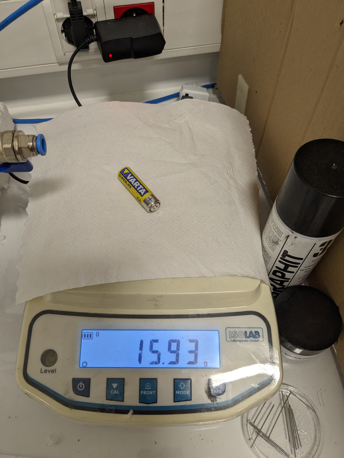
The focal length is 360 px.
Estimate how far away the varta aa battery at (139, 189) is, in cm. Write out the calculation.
Edges: (121, 169), (157, 210)
Real span ≈ 4.8 cm
Span in pixels = √((157 − 121)² + (210 − 169)²) = 55 px
Depth = focal length × real span / span in pixels = 360 × 4.8 / 55 = 31.4 cm
